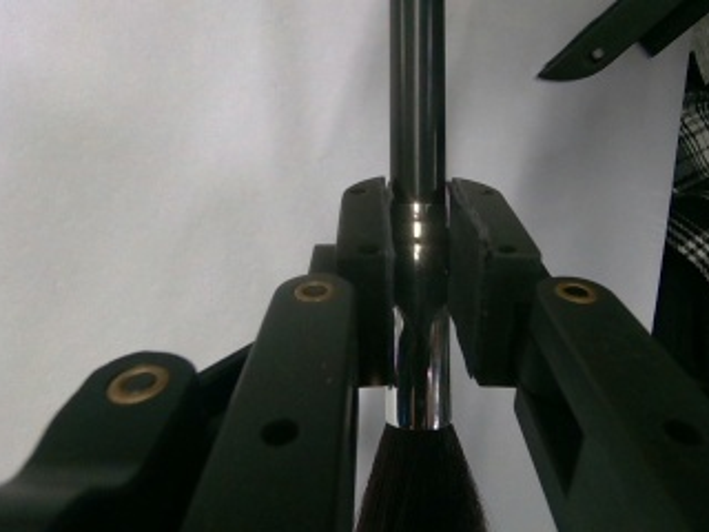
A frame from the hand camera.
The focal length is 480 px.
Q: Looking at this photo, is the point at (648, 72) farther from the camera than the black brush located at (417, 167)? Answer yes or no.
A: yes
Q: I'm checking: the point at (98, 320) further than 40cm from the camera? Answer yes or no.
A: no
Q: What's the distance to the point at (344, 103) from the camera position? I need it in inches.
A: 6.8in
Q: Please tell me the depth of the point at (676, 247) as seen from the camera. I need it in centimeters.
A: 20.4cm
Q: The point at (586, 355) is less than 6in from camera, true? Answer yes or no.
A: yes
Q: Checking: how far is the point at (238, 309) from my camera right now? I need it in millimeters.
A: 153mm
